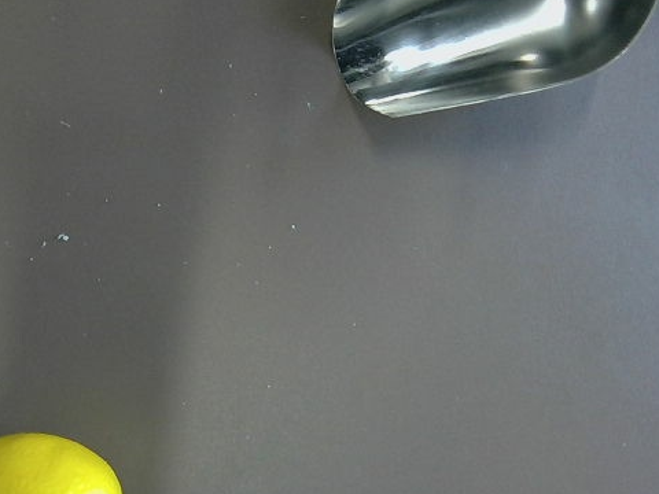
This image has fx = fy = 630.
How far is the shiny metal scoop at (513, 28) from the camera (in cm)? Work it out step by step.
True size ~ 14.0 cm
Edge pixels: (332, 28), (641, 28)
Apparent size = 641 - 332 = 309 px
Distance from the camera = focal length * true size / apparent size = 630 * 14.0 / 309 = 28.5 cm
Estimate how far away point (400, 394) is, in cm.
34.4
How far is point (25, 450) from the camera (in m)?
0.301
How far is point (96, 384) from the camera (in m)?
0.340
